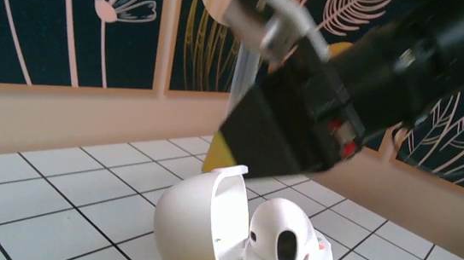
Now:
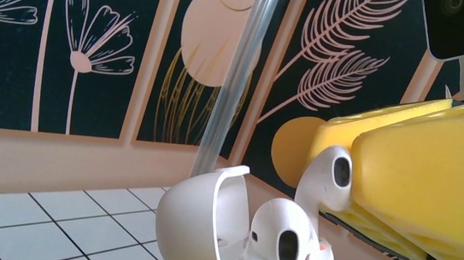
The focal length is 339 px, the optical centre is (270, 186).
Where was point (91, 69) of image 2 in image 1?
[116, 18]
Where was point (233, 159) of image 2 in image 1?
hidden
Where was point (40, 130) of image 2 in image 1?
[80, 84]
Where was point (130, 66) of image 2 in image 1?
[152, 12]
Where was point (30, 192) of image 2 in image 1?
[80, 146]
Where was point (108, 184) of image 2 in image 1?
[149, 136]
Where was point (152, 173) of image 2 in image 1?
[188, 123]
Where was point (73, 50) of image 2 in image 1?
out of view
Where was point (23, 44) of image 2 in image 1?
out of view
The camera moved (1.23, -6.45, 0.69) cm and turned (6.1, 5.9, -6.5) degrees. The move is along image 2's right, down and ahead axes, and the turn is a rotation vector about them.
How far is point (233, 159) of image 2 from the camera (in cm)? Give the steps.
Same point in image 1: hidden, so can't triangulate
Depth ~ 92.4 cm
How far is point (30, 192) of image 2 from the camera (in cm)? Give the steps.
Same point in image 1: (80, 146)
Lens distortion: small
With the camera's turn undone = (80, 146) rotated by (-6.1, -5.9, 6.5) degrees = (38, 156)
Shift in y = 156 - 192 = -36 px
Pixels from centre = 156 - 186 = -30 px
Depth = (focal length * move down - pixels from centre * move ahead) / shift = (339 * (-6.45) - (-30) * 0.69) / (-36) = (-2186.55 - (-20.7)) / (-36) = -2165.85 / (-36) = 60.2 cm
